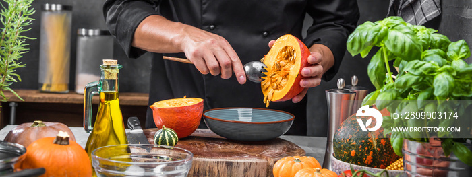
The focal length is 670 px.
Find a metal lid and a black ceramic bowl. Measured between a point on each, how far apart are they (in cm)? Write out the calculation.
Metal lid: at (92, 32), depth: about 224.5 cm
Black ceramic bowl: at (248, 123), depth: about 132.6 cm
Difference across the image: about 56.6 cm
Depth difference = 224.5 - 132.6 = 91.9 cm
Total distance = sqrt(difference across the image^2 + depth difference^2) = sqrt(56.6^2 + 91.9^2) = 107.9 cm
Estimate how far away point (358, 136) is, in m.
1.078
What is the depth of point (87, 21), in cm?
252.8
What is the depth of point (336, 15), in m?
1.716
